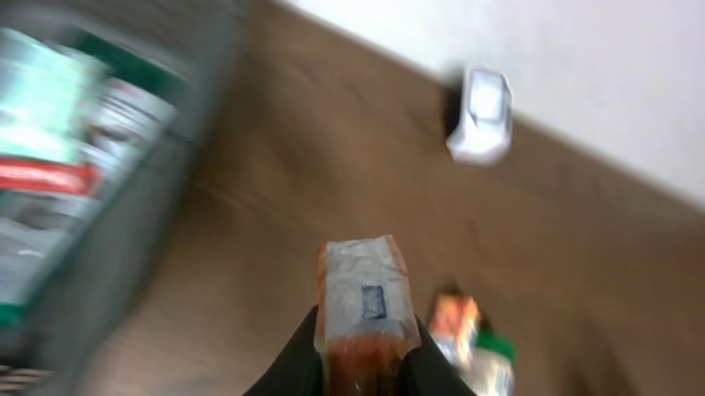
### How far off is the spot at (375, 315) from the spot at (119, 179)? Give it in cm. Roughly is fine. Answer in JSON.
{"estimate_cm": 39}

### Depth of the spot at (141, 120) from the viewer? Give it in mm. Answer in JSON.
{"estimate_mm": 393}

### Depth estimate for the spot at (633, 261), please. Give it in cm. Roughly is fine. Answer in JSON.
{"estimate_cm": 69}

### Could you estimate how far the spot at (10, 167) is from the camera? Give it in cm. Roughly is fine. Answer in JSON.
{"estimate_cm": 33}

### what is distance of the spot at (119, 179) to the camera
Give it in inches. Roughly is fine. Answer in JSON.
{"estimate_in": 15}

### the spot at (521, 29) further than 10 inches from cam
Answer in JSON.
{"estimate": true}

